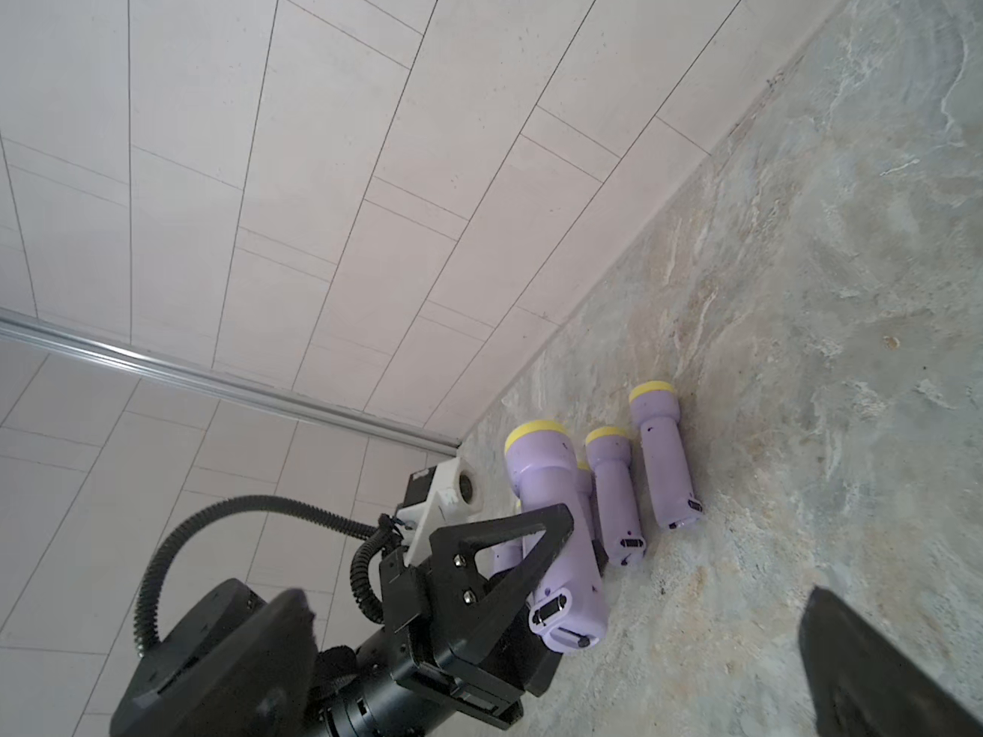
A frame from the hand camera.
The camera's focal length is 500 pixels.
Along the gripper's pointing direction, the lilac plastic flashlight near (653, 398) lies ahead of the fingertips by 13.3 inches.
The lateral shift required before the jaws line up with the lilac plastic flashlight near (653, 398) is 3.8 inches to the right.
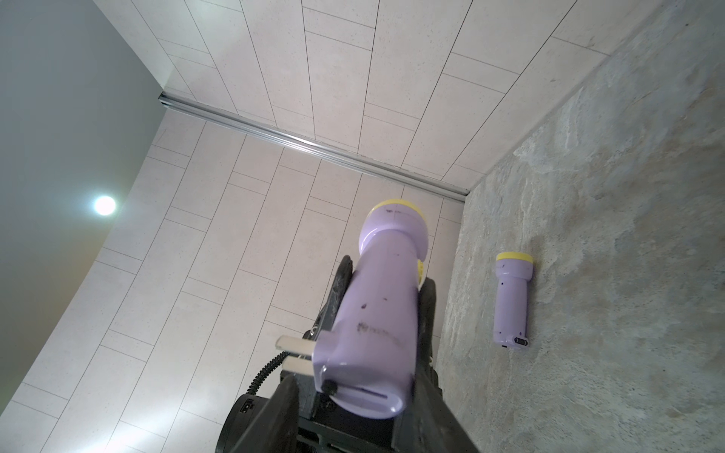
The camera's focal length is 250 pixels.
Along the gripper's pointing direction, the lilac flashlight near (514, 265) lies ahead of the fingertips by 9.7 inches.
The lateral shift required before the jaws line up with the lilac flashlight near (514, 265) is 9.1 inches to the right.
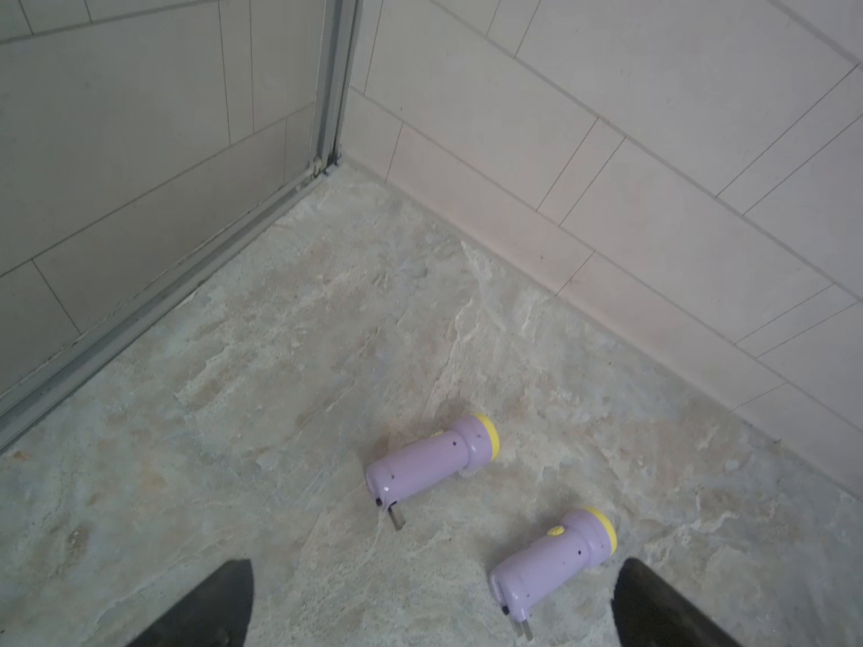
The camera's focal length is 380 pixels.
Along the gripper's pointing direction, the purple flashlight near (464, 447) lies ahead of the fingertips by 8.0 inches.
The lateral shift required before the jaws line up with the purple flashlight near (464, 447) is 1.1 inches to the right.
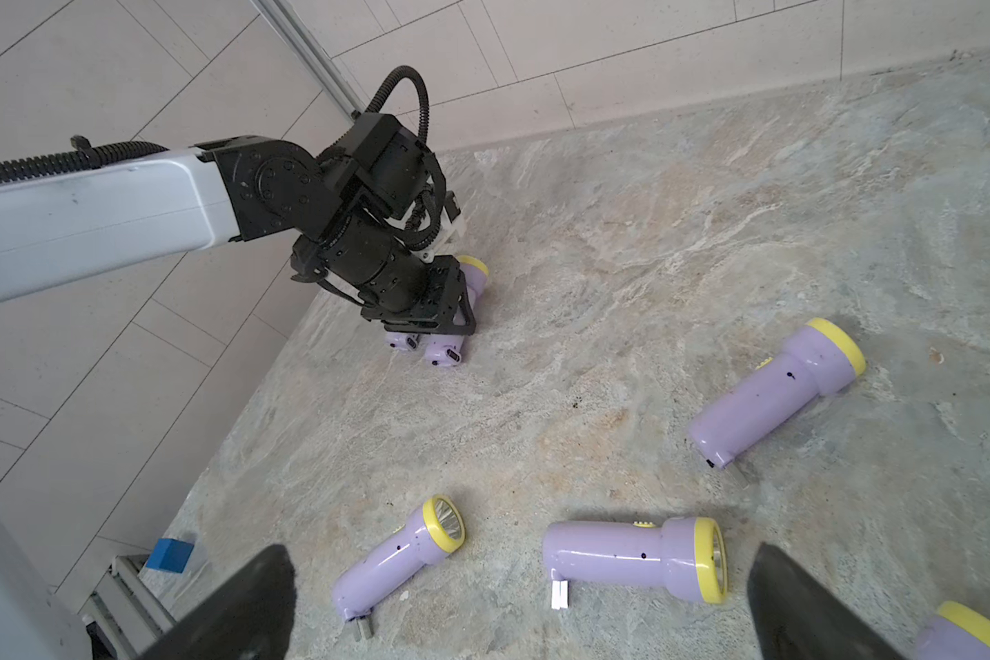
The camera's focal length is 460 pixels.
Along the gripper's pointing direction, the purple flashlight near (969, 656) lies ahead of the fingertips by 2.5 inches.
The lateral shift required before the jaws line up with the purple flashlight near (969, 656) is 8.3 inches to the right.
